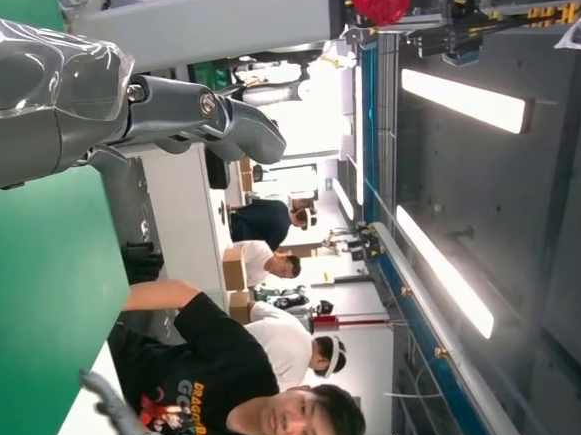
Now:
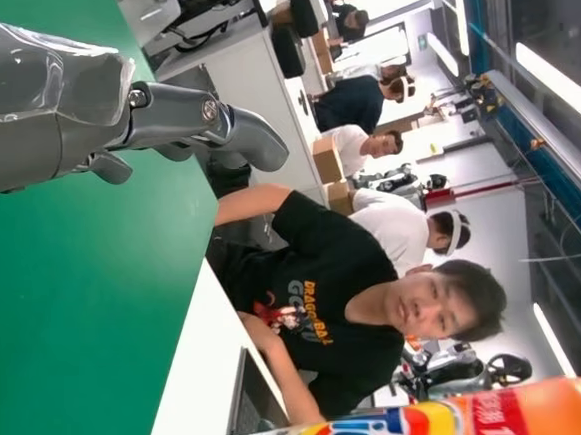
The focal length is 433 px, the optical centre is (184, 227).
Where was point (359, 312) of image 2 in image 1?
[240, 422]
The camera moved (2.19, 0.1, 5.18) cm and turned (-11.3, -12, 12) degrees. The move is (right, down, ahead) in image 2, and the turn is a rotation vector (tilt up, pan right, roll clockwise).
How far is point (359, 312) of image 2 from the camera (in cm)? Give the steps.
Same point in image 1: (240, 422)
Lens distortion: small
With the camera's turn undone = (240, 422) rotated by (11.3, 12, -12) degrees = (360, 310)
Parallax in y = 310 - 312 = -2 px, too small to triangulate
Depth ≈ 107.7 cm
